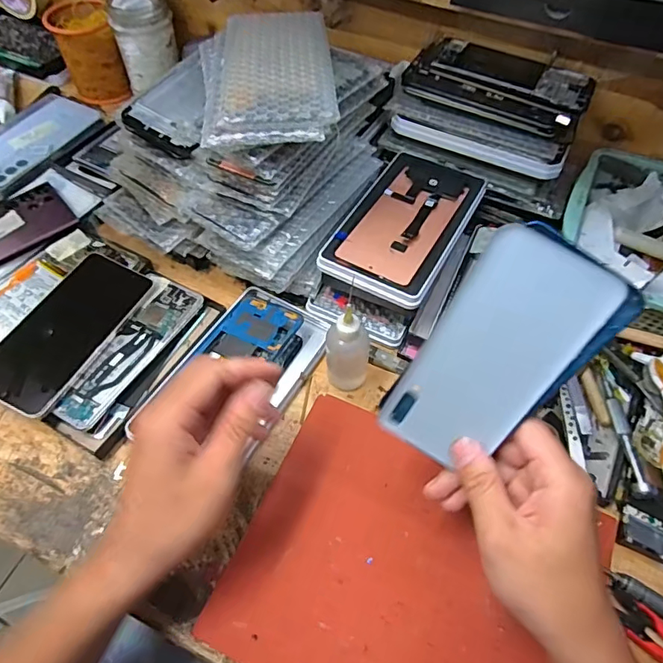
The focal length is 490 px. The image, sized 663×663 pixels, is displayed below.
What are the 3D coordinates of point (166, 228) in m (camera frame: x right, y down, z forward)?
(-0.159, -0.099, 0.469)

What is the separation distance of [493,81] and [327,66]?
0.163 metres

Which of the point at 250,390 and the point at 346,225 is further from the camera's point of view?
the point at 346,225

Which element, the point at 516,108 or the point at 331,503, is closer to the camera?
the point at 331,503

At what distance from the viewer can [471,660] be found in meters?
0.325

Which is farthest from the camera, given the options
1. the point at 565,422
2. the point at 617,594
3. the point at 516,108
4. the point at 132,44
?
the point at 132,44

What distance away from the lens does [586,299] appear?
254 mm

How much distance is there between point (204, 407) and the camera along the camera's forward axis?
0.964ft

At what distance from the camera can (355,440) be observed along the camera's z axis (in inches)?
15.81

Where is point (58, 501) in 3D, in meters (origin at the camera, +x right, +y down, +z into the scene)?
(-0.214, 0.133, 0.384)

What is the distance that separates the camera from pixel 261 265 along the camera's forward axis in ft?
1.442

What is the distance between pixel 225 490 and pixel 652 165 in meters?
0.510

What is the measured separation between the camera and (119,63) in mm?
639

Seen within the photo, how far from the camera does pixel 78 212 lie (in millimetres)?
530

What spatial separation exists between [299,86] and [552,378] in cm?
27.5

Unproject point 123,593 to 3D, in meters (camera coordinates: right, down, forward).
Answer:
(-0.115, 0.145, 0.270)

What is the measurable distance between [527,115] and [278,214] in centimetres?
25.2

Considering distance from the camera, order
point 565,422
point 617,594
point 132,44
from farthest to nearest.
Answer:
point 132,44
point 565,422
point 617,594

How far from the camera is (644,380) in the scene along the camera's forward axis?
418 millimetres

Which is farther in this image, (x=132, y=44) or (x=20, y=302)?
(x=132, y=44)

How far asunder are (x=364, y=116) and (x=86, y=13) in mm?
427

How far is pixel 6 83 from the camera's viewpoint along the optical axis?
2.184 feet

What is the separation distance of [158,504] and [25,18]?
30.17 inches
